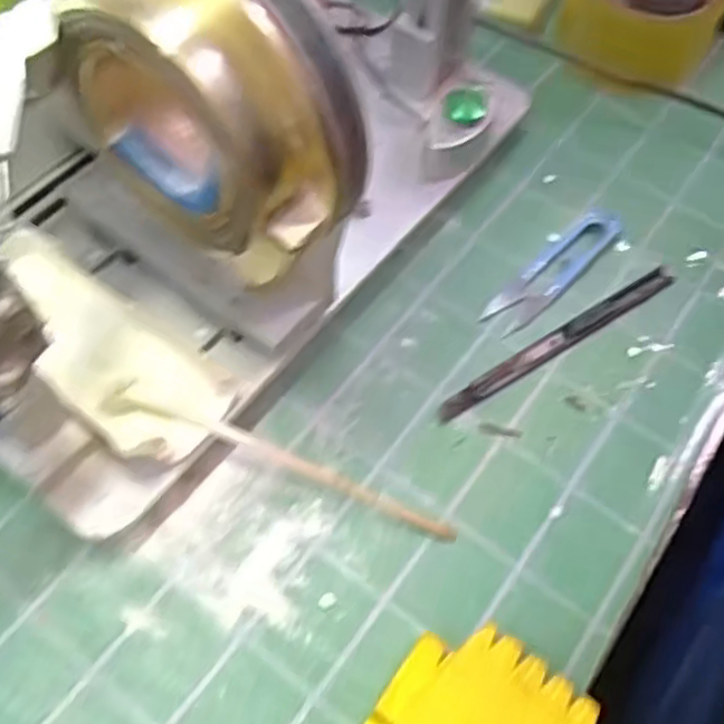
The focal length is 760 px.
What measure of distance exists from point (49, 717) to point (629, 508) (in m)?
0.26

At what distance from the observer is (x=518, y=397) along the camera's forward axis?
1.219 ft

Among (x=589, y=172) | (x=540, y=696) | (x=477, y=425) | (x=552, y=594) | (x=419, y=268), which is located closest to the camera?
(x=540, y=696)

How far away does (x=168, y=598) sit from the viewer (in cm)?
32.0

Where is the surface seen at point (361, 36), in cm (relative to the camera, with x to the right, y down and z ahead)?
(0.0, -20.3, 47.3)

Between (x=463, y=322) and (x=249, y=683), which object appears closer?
(x=249, y=683)

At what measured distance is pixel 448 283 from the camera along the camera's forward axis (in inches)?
16.05

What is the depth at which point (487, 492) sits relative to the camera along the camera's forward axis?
0.35 metres

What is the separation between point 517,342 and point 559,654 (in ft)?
0.50

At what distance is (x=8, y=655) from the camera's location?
309mm

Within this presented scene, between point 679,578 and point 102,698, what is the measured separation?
314 millimetres

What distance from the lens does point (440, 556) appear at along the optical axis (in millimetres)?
334

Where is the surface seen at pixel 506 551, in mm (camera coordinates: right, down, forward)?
(65, 85, 338)

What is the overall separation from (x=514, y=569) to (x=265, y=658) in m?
0.11

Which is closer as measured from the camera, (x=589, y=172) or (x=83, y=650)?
(x=83, y=650)

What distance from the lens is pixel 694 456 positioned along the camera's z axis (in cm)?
34.8

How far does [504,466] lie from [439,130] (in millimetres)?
177

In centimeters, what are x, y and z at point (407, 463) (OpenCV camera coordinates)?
(2.1, 4.7, 35.6)

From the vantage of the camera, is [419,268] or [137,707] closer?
[137,707]

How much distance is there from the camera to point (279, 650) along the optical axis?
311 millimetres

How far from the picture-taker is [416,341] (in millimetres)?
388

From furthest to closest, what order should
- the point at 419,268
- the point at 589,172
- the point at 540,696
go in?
1. the point at 589,172
2. the point at 419,268
3. the point at 540,696
